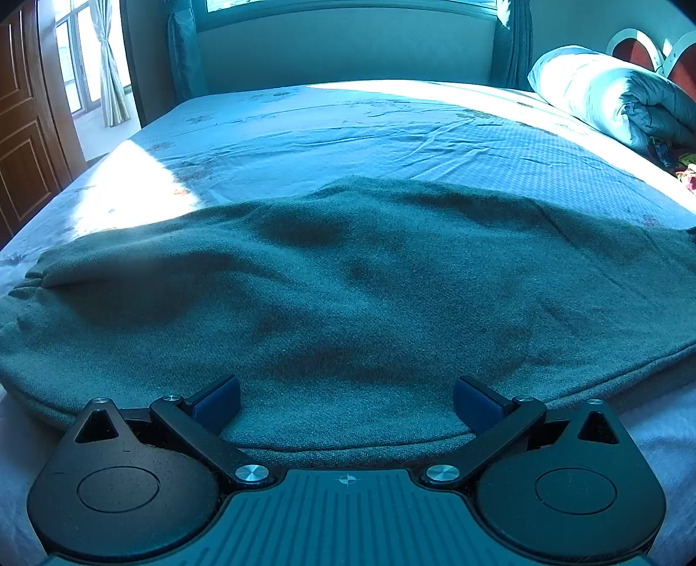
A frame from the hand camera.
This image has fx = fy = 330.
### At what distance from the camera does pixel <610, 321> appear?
roughly 166 mm

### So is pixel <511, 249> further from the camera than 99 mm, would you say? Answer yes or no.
yes

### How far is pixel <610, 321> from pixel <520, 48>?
roughly 1810 mm

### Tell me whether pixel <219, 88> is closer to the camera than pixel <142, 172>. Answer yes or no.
no

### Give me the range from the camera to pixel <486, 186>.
roughly 306 mm

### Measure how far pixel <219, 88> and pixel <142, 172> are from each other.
roughly 1261 mm

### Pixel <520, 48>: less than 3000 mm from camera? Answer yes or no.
yes

